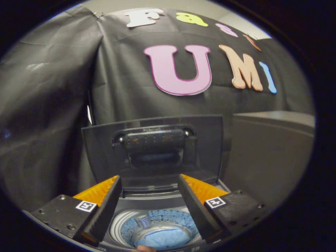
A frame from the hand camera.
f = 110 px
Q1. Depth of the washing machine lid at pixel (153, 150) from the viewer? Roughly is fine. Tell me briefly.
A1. Estimated at 24 centimeters.

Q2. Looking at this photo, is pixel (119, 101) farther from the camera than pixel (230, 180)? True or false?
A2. true

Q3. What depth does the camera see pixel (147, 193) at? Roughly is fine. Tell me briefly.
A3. Estimated at 26 centimeters.

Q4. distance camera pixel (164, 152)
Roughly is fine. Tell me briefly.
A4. Close to 25 centimeters.

